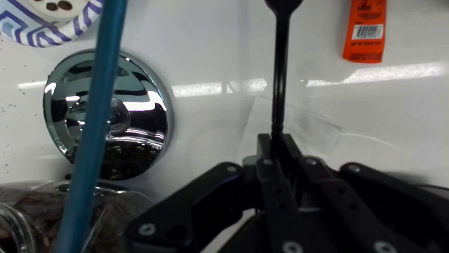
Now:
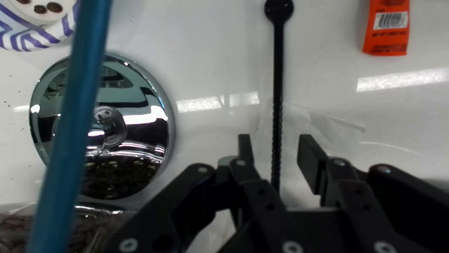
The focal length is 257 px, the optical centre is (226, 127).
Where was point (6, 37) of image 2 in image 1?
[23, 34]
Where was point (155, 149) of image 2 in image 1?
[156, 135]
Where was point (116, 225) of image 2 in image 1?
[121, 203]
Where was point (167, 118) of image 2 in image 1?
[166, 109]
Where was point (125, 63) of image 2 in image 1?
[127, 59]
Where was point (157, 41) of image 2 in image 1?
[158, 40]
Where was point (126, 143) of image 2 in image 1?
[129, 129]
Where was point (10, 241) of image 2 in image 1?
[33, 213]
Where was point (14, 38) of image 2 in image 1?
[30, 35]
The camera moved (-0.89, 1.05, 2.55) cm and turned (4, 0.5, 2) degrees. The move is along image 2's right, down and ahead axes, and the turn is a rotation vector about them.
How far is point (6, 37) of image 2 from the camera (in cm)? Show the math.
Match in image 1: (23, 34)
Lens distortion: small
With the camera's turn undone = (23, 34) rotated by (-4, -0.5, -2) degrees = (21, 60)
Disparity in y = 60 - 37 = 23 px
Pixels from centre = 60 - 127 = -67 px
Depth = (focal length * move down - pixels from centre * move ahead) / disparity = (257 * 1.05 - (-67) * 2.55) / 23 = (269.85 - (-170.85)) / 23 = 440.7 / 23 = 19.2 cm
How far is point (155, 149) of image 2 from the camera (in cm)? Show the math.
Match in image 1: (156, 135)
Lens distortion: small
With the camera's turn undone = (156, 135) rotated by (-4, -0.5, -2) degrees = (154, 156)
Disparity in y = 156 - 149 = 7 px, too small to triangulate
Depth by eye: about 22.0 cm
